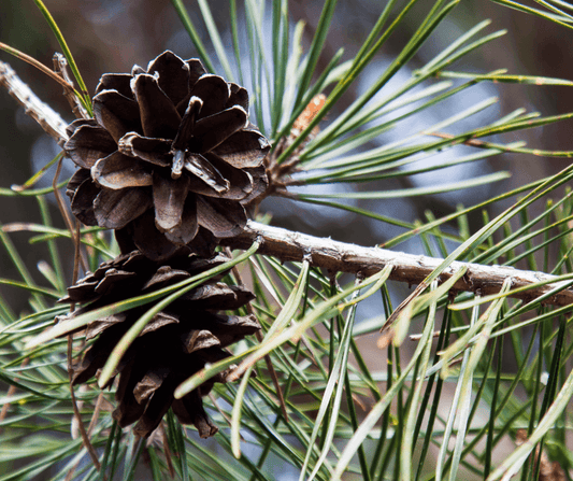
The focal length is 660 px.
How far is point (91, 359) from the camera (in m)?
0.14
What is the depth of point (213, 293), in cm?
14.5
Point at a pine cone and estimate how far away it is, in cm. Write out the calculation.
Pixel: (166, 156)
Edges: (69, 186), (256, 128)
Span in the image = √((256 − 69)² + (186 − 128)²) = 196 px
Real span ≈ 4.3 cm
Depth = focal length × real span ÷ span in the image = 660 × 4.3 ÷ 196 = 14.5 cm
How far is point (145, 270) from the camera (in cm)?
14.7
